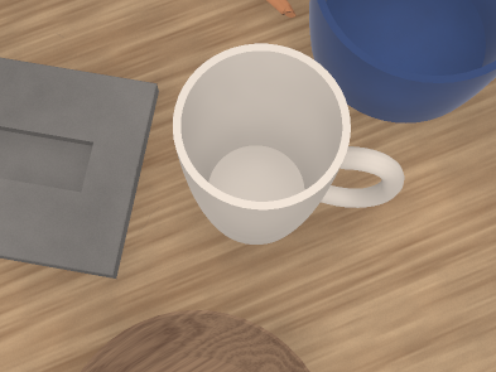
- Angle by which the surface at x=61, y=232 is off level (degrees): 0°
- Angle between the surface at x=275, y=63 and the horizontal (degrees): 90°
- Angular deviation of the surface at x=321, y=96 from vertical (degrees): 1°
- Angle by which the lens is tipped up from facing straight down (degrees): 17°
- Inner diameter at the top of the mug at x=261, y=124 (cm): 6.6 cm
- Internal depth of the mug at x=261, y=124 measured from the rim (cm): 9.4 cm
